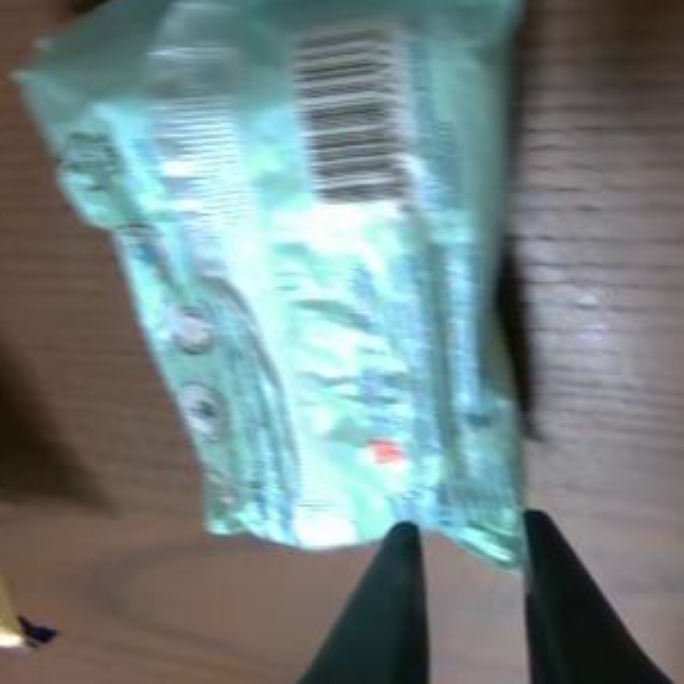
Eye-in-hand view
| the green packet @ (x=267, y=103) camera range | 4 inches. |
| the barcode @ (x=348, y=73) estimated length | 1 inch. |
| lens-to-barcode @ (x=348, y=73) distance | 4 inches. |
